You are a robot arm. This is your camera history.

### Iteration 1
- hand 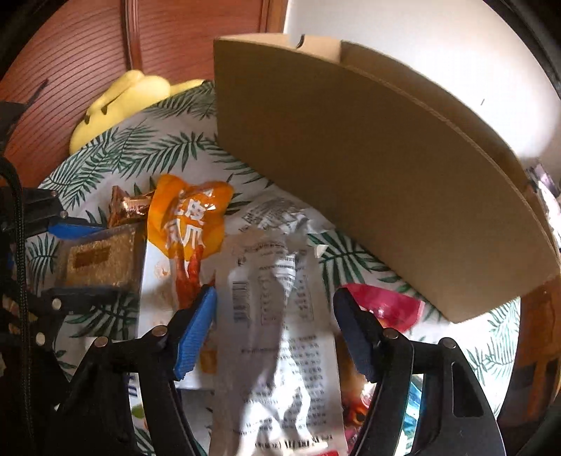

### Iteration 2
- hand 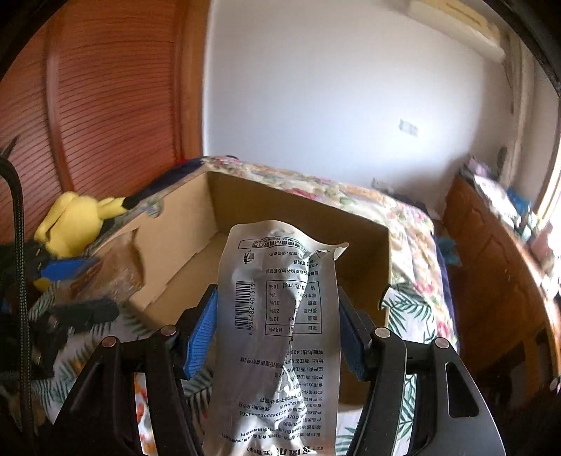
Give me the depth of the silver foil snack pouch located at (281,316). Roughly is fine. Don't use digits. Ninety-two millimetres
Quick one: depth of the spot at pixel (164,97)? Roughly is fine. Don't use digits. Eight hundred thirty-nine millimetres
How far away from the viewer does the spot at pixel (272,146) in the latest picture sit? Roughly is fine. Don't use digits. One thousand nine hundred forty-four millimetres
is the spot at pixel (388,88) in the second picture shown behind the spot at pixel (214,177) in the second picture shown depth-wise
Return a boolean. True
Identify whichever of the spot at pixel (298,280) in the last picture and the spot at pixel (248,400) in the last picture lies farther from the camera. The spot at pixel (298,280) in the last picture
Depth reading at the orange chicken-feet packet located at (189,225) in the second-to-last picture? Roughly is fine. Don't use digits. One hundred forty-five millimetres
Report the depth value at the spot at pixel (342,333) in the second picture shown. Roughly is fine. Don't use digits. Eighty-seven millimetres
